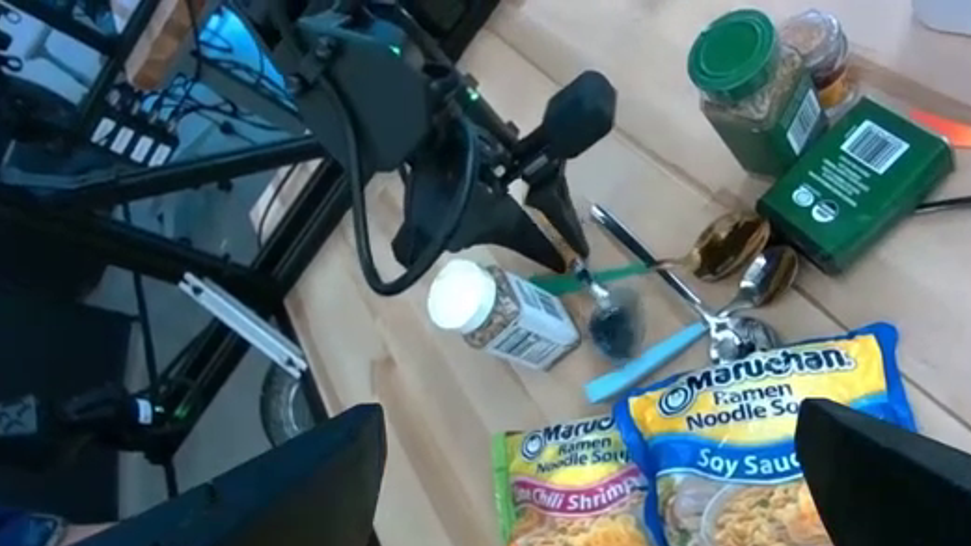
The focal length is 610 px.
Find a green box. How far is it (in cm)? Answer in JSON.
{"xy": [863, 176], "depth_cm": 31.5}
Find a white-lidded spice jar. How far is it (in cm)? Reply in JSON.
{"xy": [511, 319], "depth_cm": 37.6}
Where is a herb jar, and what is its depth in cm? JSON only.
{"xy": [748, 73], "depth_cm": 28.7}
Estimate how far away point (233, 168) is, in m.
0.572
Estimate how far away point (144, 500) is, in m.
2.602
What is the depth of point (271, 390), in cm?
122.7
